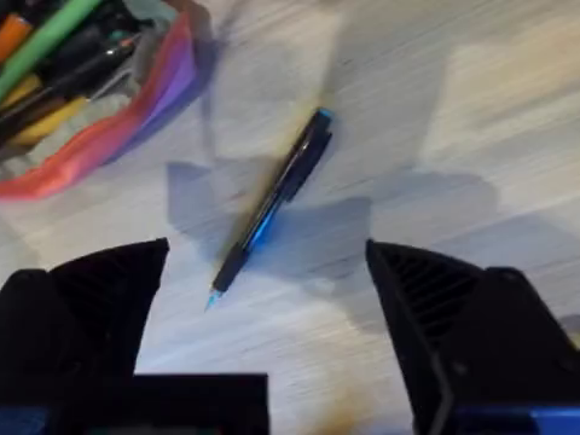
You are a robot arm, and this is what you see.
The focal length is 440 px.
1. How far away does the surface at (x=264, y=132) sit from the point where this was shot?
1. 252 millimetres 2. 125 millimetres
1
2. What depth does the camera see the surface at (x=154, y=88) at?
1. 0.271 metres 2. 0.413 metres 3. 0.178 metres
3
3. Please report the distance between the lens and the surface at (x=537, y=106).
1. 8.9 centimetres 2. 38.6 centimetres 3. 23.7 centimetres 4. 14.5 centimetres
3
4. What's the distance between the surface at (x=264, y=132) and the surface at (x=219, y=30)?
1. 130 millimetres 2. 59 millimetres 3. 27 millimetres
2
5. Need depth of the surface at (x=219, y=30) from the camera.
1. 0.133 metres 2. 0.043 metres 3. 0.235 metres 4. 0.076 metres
3
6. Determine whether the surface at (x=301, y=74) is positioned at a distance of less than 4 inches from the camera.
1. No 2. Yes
1
